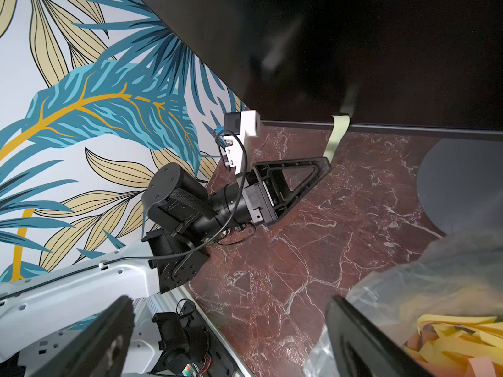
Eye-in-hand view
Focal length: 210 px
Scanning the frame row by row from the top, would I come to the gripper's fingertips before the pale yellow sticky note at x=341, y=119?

no

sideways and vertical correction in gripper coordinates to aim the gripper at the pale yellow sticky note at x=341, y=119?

right by 138 mm / up by 38 mm

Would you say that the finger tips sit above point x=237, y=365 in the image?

yes

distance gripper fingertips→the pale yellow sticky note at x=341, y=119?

252 mm

